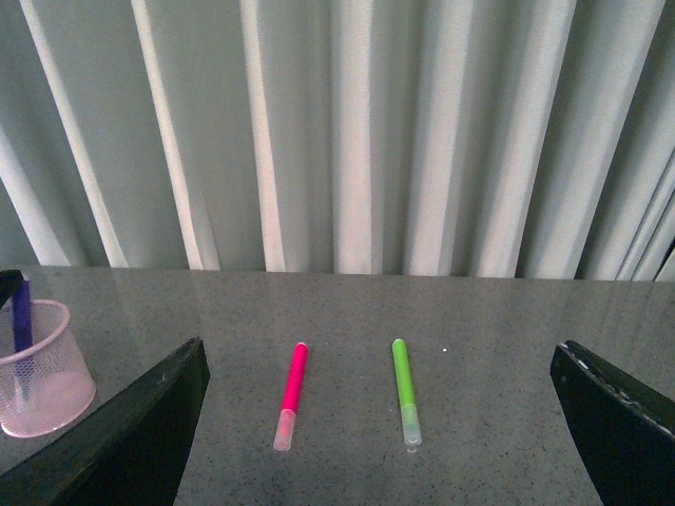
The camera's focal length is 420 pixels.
Distance, please: fingertips to the pink pen.
Options: 24.6 cm | 36.8 cm
-> 36.8 cm
